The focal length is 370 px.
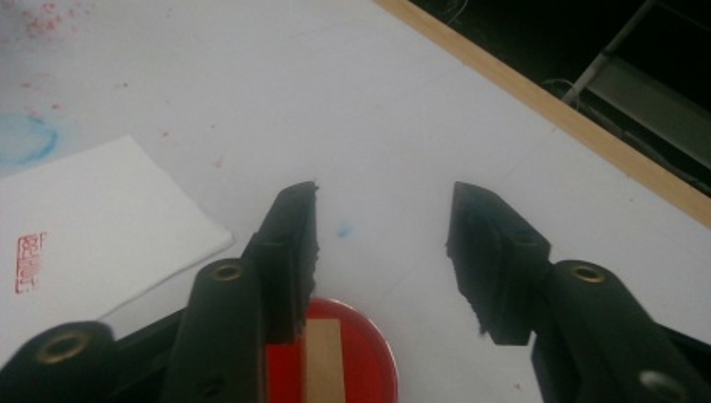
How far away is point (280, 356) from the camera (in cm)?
16.6

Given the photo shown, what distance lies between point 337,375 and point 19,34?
13.38 inches

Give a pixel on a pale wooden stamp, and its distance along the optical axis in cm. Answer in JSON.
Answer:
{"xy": [324, 360], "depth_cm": 14.6}

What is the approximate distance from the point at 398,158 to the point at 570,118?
0.267m

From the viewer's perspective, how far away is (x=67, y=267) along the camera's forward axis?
0.181m

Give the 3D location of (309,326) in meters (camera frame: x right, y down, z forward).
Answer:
(-0.019, 0.053, 0.153)

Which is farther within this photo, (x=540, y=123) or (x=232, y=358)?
(x=540, y=123)

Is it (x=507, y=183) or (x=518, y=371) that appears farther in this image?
(x=507, y=183)

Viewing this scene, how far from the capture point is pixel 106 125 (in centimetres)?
24.1

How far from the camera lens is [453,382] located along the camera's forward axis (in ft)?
0.627

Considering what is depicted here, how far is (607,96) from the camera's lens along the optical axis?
142.5 cm

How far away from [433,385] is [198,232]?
15.3 cm

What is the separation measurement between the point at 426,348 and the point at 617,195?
249mm

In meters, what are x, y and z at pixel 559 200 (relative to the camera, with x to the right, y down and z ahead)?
(0.170, -0.001, 0.302)

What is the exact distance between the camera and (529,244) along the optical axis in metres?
0.071

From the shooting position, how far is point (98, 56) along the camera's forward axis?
10.99 inches

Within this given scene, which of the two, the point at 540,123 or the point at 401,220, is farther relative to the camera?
the point at 540,123

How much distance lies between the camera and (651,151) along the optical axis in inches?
55.39
